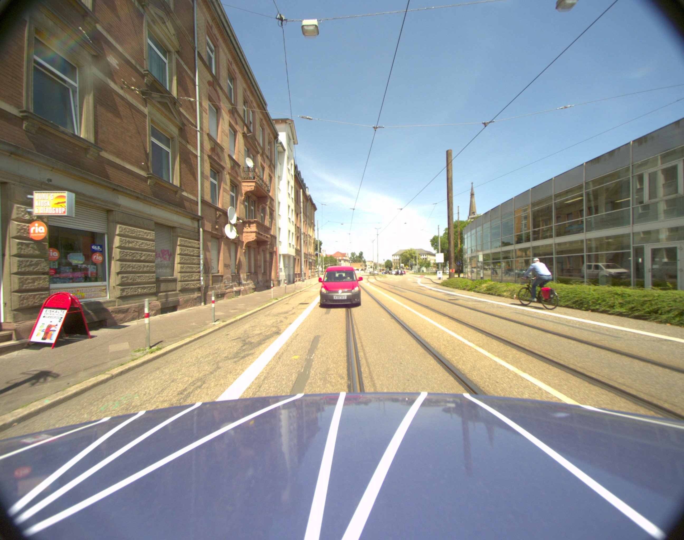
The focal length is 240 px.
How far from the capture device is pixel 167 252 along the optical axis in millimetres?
9279

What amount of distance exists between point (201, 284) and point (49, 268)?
5.16 m

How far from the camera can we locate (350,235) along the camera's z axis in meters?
25.9

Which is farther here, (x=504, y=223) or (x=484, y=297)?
(x=504, y=223)

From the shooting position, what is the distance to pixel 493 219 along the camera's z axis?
898 inches

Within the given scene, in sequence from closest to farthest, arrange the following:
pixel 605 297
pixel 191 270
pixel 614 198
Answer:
pixel 605 297 → pixel 191 270 → pixel 614 198

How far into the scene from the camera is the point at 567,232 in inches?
594

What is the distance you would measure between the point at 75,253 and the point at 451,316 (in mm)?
11312

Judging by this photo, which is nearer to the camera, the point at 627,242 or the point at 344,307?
the point at 344,307

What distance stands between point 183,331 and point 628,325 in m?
12.4

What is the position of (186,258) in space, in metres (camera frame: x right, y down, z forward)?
(-6.57, -0.59, 10.08)

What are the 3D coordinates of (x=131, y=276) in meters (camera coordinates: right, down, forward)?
(-6.54, 0.12, 7.40)

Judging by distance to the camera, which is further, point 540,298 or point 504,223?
point 504,223

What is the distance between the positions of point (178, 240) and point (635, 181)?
2026cm

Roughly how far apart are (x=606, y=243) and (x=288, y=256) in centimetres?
2552

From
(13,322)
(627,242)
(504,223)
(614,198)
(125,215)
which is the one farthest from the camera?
(504,223)

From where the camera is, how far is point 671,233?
10.2 m

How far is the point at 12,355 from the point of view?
459cm

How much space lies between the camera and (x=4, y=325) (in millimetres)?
4680

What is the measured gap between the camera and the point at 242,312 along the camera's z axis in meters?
9.96

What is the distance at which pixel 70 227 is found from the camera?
19.7 feet

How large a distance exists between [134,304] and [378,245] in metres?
68.1

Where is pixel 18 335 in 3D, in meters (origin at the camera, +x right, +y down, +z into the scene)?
(-6.49, 1.25, 4.79)
